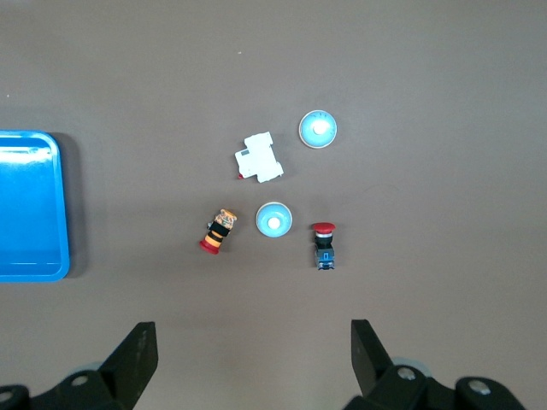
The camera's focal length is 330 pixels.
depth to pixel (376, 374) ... 0.113 m
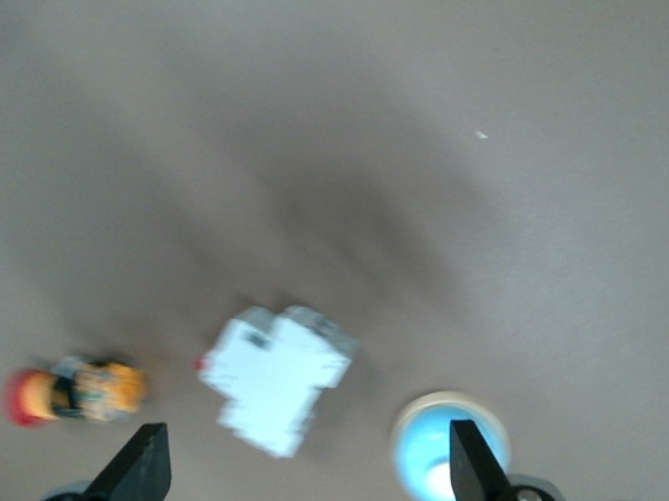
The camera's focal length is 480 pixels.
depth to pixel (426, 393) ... 0.288 m
